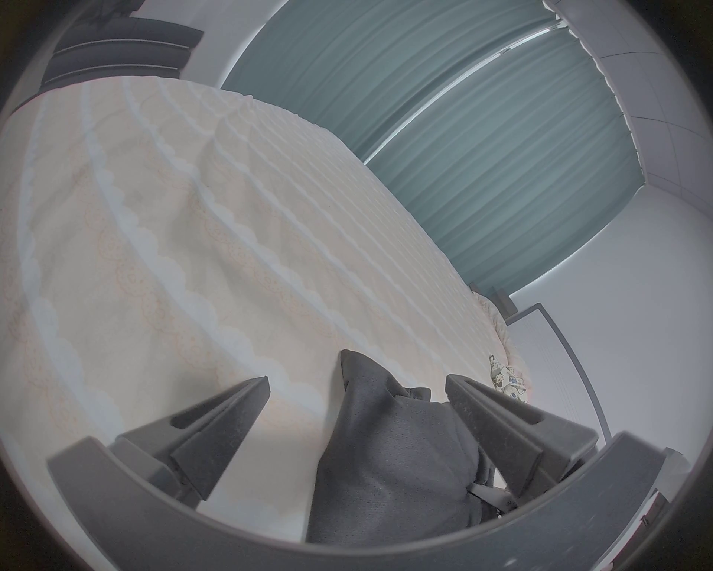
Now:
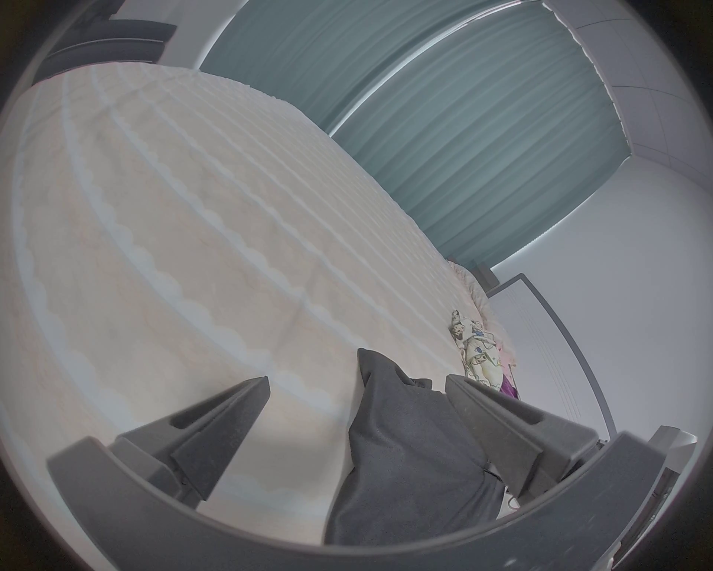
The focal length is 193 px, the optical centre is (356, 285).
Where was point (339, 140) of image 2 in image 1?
[372, 168]
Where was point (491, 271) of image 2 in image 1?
[509, 299]
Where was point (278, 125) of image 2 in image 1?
[346, 178]
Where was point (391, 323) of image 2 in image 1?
hidden
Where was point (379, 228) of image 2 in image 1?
[440, 291]
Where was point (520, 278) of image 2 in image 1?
[537, 307]
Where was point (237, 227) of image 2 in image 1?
[407, 367]
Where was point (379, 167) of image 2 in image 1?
[410, 198]
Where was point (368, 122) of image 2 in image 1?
[403, 152]
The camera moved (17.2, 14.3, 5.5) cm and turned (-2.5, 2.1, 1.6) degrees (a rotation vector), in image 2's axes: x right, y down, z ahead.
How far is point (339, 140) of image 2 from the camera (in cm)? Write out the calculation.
In image 1: (372, 168)
Lens distortion: too large to triangulate
Depth by eye ≈ 120.1 cm
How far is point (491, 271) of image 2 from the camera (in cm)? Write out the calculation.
In image 1: (509, 299)
Lens distortion: too large to triangulate
Depth by eye ≈ 151.5 cm
